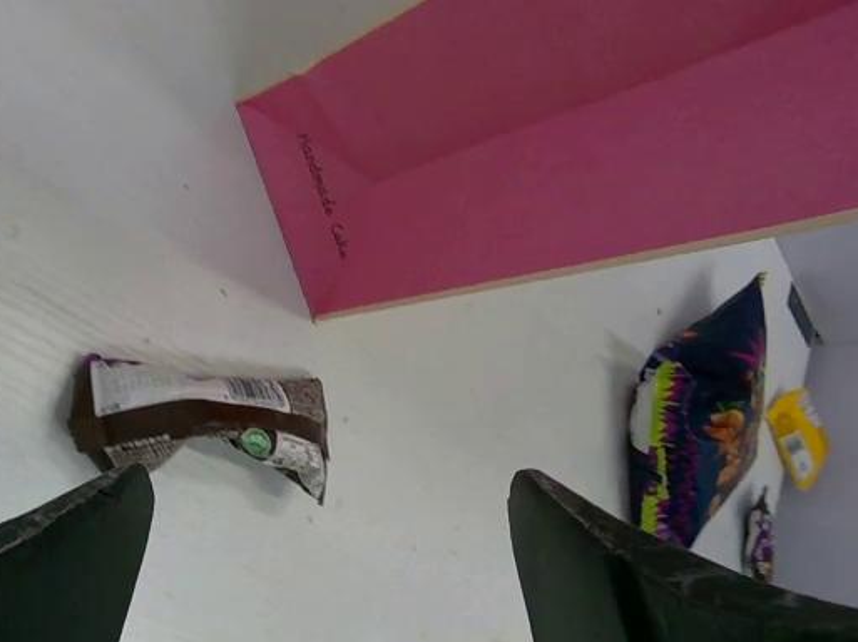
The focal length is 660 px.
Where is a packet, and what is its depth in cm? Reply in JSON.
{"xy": [137, 410], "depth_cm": 24.6}
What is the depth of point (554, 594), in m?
0.116
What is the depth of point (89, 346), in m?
0.262
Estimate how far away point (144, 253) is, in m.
0.274
